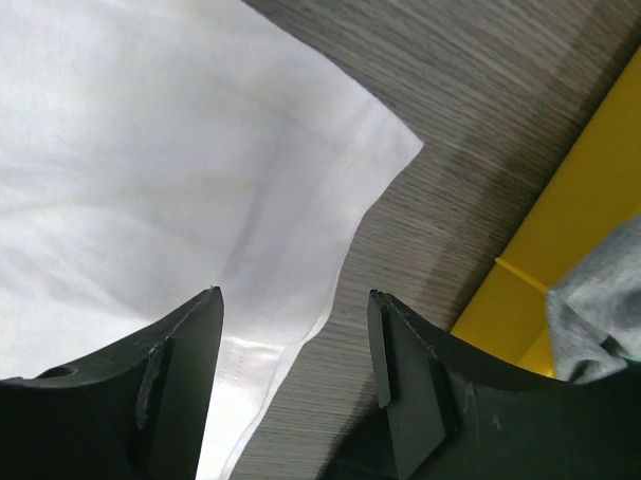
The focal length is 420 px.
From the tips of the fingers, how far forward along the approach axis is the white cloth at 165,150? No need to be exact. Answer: ~33 millimeters
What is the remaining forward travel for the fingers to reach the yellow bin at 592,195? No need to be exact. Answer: ~40 millimeters
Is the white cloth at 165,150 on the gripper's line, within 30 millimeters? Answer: nope
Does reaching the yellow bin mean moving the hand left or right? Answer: right
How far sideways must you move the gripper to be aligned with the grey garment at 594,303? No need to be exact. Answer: right by 92 millimeters
